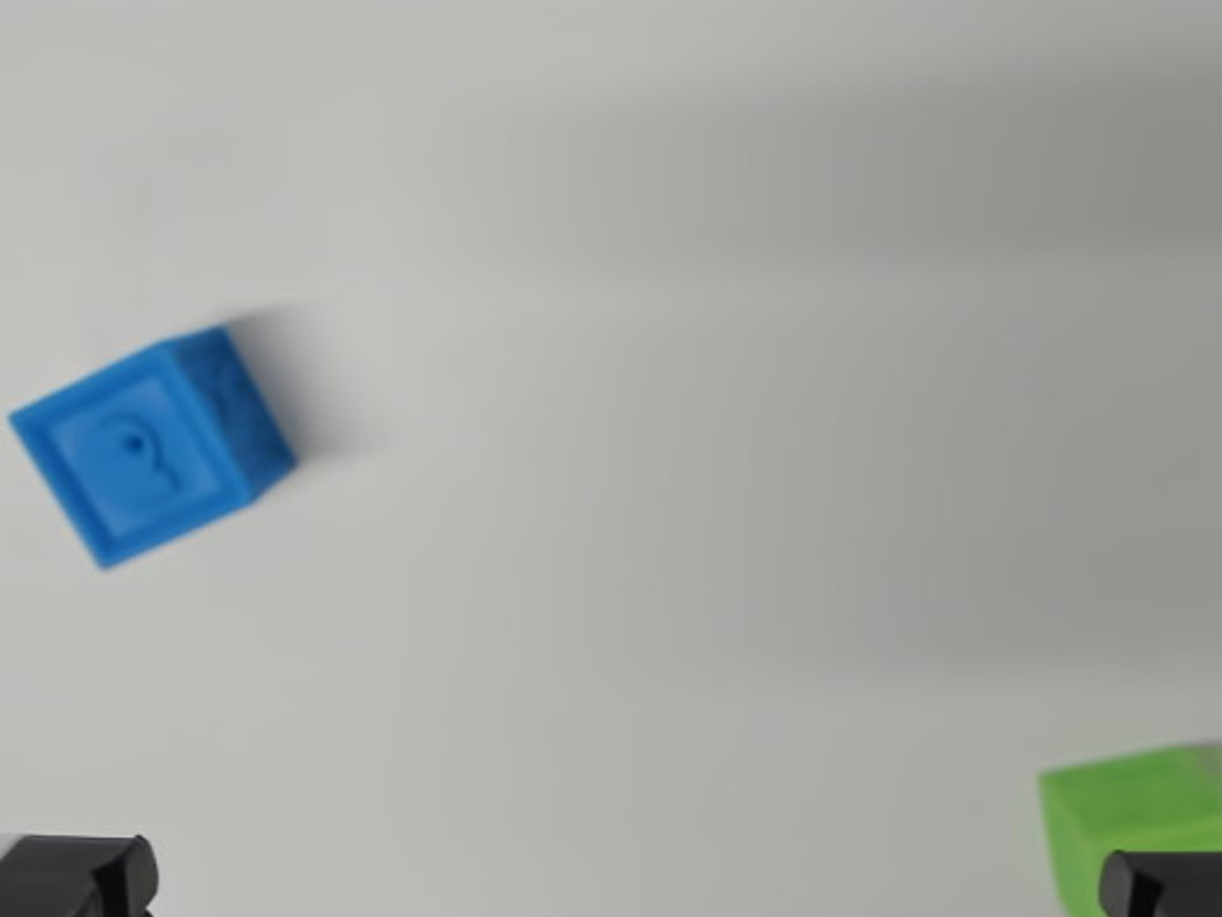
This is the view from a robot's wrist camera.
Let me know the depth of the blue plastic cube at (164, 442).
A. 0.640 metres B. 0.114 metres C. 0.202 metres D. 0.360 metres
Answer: D
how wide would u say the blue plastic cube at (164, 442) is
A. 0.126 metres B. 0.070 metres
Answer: B
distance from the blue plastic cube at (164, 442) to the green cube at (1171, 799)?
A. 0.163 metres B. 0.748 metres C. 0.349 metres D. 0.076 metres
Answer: C
